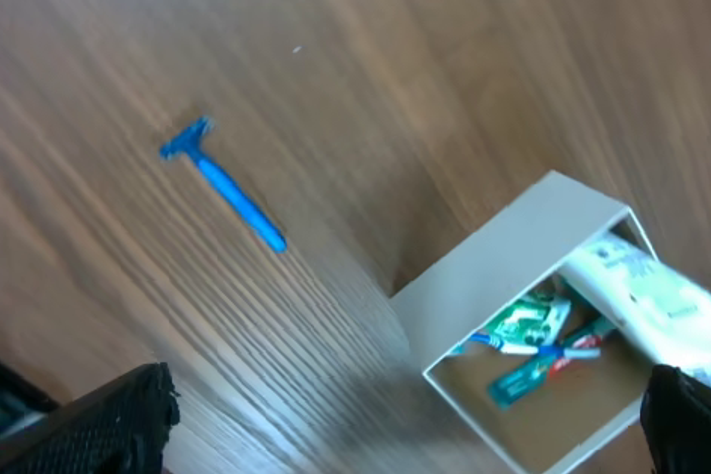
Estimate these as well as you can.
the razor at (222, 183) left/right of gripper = Left
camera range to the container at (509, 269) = 36.4 cm
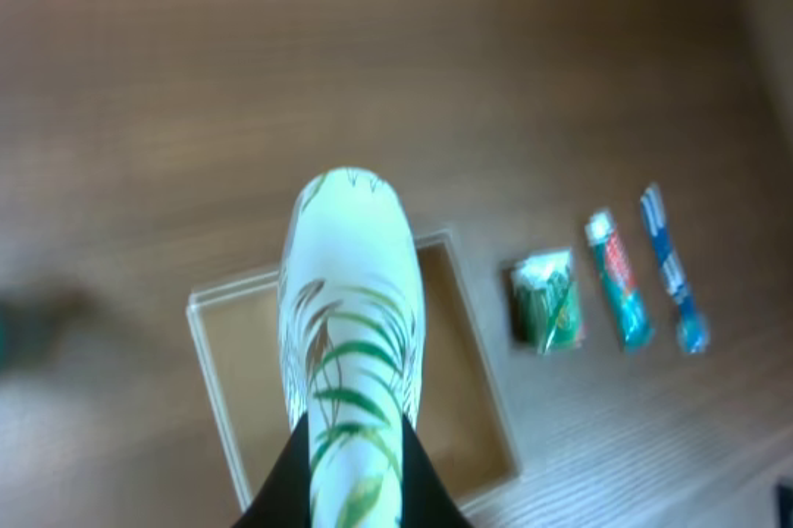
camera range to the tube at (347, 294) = 11.7 cm
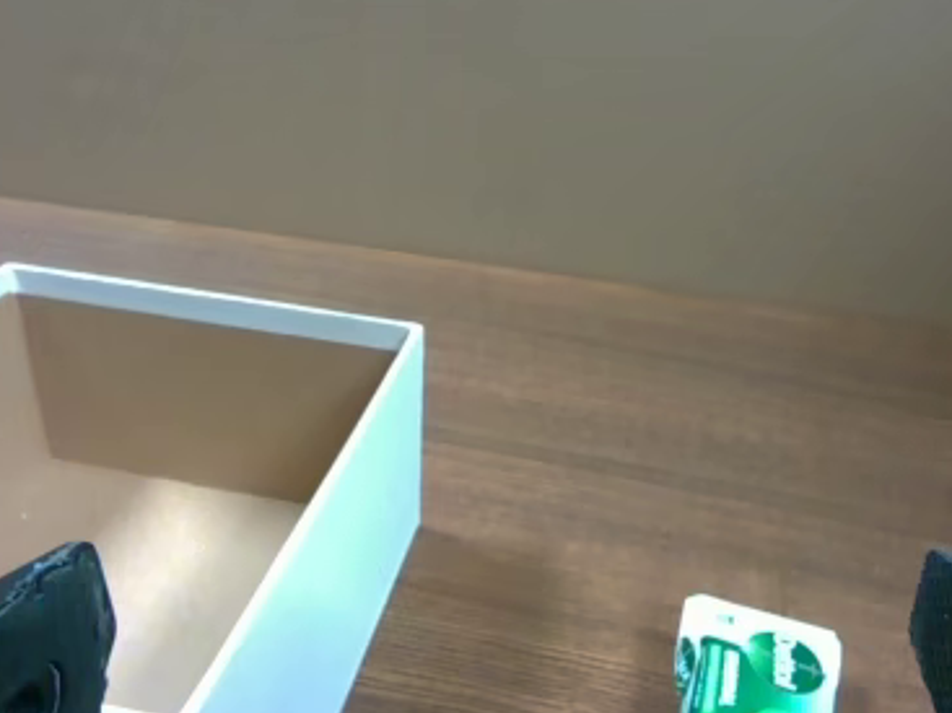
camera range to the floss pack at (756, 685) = 27.6 cm
